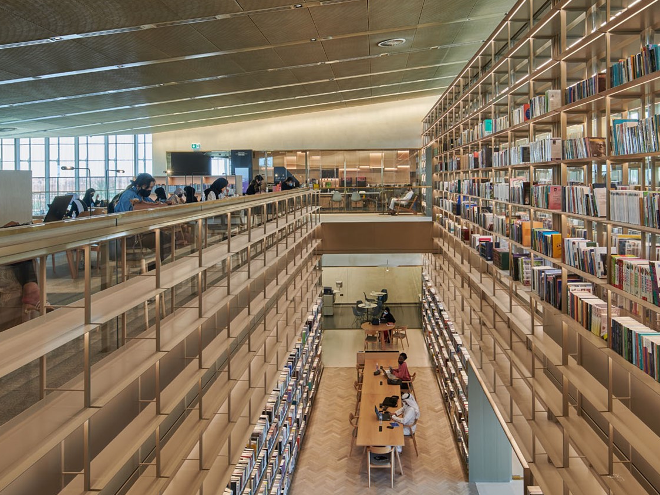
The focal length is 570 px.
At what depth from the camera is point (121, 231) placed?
2362mm

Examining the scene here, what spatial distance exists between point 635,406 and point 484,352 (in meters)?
3.54

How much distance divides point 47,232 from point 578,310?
3.63 m

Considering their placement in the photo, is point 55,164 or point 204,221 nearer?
point 204,221

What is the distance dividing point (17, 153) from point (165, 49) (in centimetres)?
1438

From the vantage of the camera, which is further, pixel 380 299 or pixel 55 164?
pixel 55 164

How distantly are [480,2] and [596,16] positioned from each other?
8.79ft

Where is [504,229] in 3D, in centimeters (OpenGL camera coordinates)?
(203, 21, -658)

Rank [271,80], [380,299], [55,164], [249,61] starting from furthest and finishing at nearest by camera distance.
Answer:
[55,164]
[380,299]
[271,80]
[249,61]

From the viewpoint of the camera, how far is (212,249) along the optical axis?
13.1 feet

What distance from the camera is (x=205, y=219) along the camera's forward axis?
374 cm

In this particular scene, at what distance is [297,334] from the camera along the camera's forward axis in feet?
28.2

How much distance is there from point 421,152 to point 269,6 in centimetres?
1191

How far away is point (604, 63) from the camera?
4.79 m

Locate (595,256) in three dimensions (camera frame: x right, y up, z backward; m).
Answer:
(1.85, -0.06, -3.90)

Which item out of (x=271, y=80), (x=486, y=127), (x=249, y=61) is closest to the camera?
(x=486, y=127)

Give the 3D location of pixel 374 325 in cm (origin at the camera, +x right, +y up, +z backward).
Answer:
(111, -192, -1403)

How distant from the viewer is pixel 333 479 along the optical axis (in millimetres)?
8615

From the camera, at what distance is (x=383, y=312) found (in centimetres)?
1584

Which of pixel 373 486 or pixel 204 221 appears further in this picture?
pixel 373 486

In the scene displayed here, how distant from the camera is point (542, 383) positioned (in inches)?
193

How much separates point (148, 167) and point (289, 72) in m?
11.5

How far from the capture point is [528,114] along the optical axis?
17.6ft
